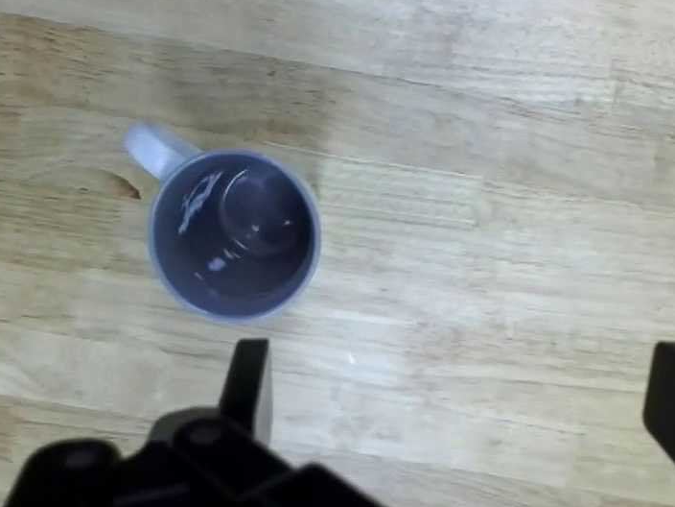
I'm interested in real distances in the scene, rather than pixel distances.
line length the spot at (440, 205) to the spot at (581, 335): 5.2 inches
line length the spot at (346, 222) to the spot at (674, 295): 8.8 inches
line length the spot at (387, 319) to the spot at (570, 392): 5.4 inches
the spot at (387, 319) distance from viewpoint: 18.8 inches
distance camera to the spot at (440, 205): 18.2 inches
